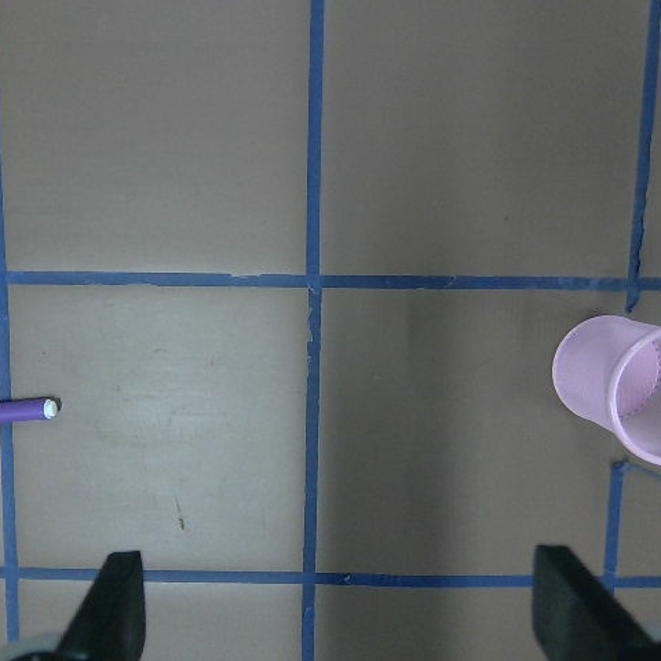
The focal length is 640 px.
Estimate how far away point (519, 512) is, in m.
0.505
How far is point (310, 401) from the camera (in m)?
0.497
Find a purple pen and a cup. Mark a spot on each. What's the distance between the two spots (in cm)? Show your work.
Purple pen: at (25, 409), depth ~ 48.8 cm
Cup: at (641, 379), depth ~ 48.9 cm
Difference across the image ~ 47.3 cm
Depth difference = 48.9 - 48.8 = 0.1 cm
Distance = sqrt(difference across the image**2 + depth difference**2) = sqrt(47.3**2 + 0.1**2) = 47.3 cm
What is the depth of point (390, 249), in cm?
48.2
